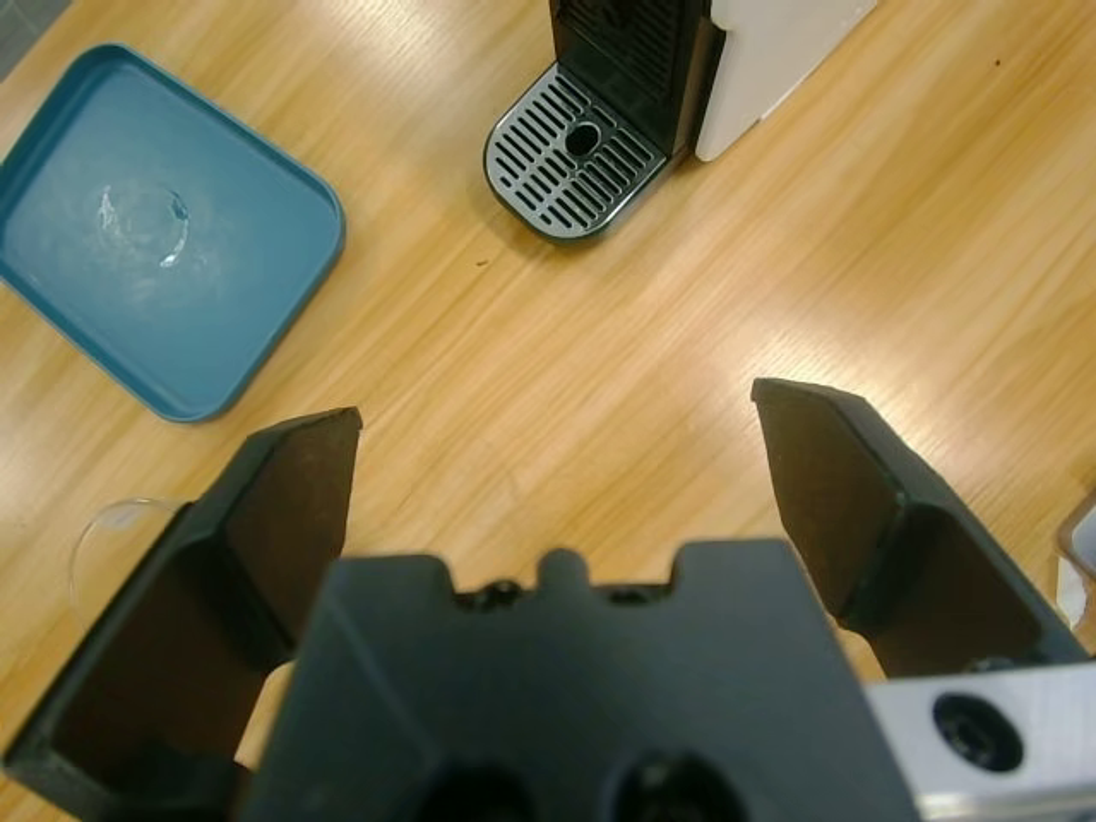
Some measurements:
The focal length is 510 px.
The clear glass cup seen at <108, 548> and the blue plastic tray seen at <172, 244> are 19cm apart.
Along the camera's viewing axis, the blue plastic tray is 31cm out.
